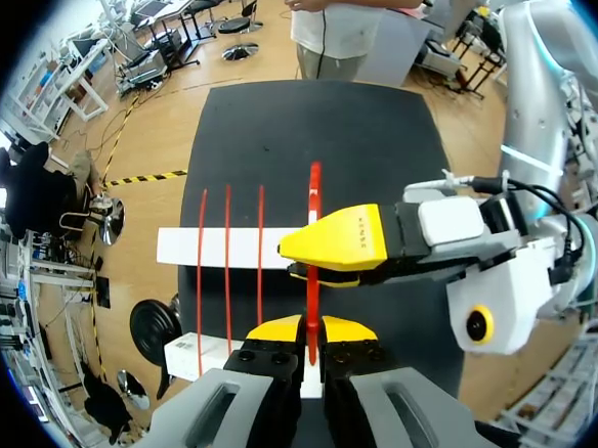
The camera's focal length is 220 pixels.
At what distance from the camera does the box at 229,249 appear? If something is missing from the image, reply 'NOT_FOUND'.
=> Approximately 325 mm
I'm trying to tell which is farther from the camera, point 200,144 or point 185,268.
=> Point 200,144
